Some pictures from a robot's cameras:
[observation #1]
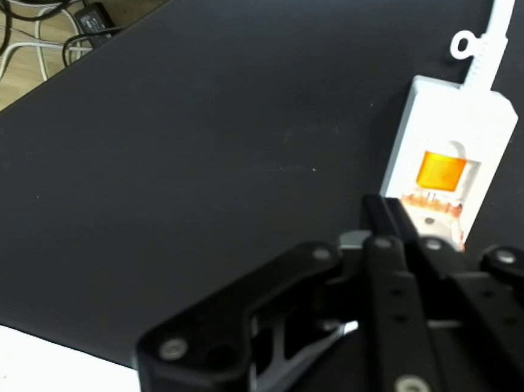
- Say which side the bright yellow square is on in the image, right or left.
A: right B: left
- A
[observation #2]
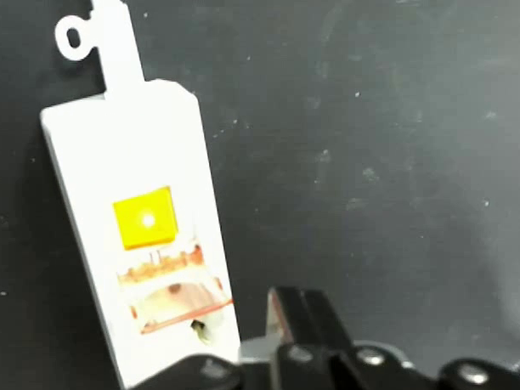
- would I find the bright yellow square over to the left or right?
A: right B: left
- B
